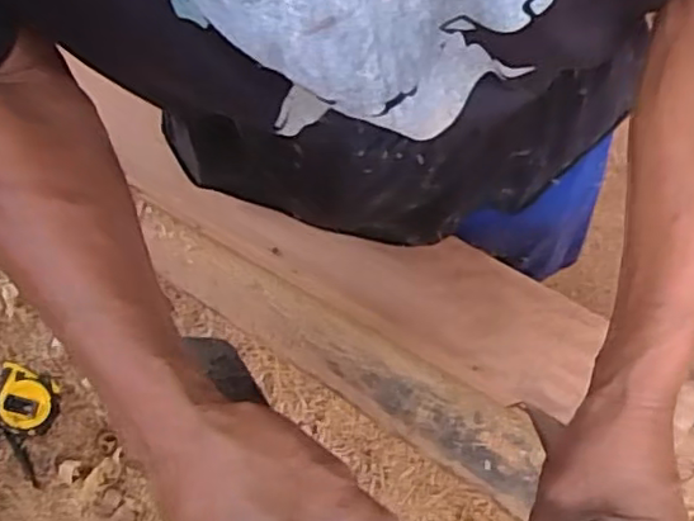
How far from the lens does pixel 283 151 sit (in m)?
0.518

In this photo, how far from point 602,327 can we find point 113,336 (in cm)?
41.4

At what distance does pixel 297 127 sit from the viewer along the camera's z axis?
1.336 ft

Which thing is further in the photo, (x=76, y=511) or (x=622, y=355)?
(x=76, y=511)

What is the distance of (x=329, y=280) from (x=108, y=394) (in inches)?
13.61

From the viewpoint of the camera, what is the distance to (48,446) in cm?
77.8

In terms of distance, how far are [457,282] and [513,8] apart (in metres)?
0.329

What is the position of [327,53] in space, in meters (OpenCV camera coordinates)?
(-0.008, -0.086, 0.330)

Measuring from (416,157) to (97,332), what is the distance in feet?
0.843

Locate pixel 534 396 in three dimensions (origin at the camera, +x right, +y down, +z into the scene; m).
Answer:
(0.154, 0.112, 0.577)

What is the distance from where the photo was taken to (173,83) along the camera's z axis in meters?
0.358

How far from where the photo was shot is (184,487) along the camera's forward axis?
0.910 feet

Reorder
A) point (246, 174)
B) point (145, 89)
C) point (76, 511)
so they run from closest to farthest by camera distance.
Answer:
1. point (145, 89)
2. point (246, 174)
3. point (76, 511)

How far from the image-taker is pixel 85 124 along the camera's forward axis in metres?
0.387

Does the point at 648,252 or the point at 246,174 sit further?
the point at 246,174

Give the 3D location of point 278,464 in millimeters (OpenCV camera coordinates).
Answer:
(-27, 81, 276)

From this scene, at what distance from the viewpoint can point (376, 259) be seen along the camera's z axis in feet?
2.079

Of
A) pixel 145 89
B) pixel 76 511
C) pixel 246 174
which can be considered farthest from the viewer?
pixel 76 511

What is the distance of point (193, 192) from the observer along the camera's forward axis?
66.8 cm

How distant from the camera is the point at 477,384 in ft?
1.962

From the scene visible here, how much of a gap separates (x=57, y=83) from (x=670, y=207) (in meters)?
0.318

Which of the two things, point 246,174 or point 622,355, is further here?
point 246,174

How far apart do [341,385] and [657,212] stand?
328 mm
